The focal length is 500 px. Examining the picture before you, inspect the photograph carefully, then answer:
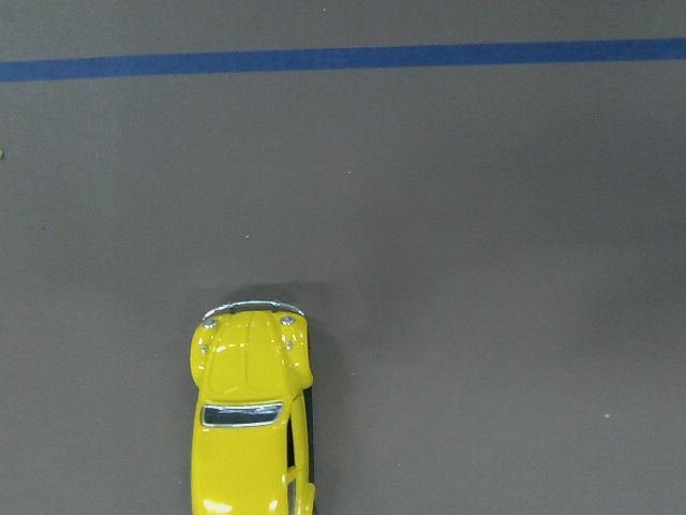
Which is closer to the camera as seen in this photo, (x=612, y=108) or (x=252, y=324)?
(x=252, y=324)

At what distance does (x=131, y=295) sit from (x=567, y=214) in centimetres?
19.6

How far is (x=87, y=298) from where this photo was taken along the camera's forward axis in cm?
22.3

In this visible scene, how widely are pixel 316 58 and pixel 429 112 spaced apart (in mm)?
58

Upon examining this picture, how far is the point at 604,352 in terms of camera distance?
8.29 inches

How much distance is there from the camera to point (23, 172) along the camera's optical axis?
230 mm

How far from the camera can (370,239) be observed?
0.22 m

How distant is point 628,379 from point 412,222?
0.11m

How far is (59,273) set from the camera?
225 mm

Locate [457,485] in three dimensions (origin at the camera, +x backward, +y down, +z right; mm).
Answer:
(-208, 95, 48)

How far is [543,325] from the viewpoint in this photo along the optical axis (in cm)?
21.3

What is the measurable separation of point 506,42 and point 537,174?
0.206ft

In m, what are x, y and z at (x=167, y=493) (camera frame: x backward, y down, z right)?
(-0.213, 0.100, -0.075)

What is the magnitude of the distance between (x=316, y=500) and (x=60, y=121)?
0.678 feet

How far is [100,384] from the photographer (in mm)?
219

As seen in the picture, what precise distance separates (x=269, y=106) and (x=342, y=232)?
6.7 cm

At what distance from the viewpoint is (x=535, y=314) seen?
0.701 ft

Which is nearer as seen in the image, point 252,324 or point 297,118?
point 252,324

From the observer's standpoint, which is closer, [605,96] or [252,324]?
[252,324]

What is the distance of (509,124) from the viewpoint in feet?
0.73

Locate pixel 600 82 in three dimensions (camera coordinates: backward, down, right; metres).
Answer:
(-0.223, -0.080, 0.116)
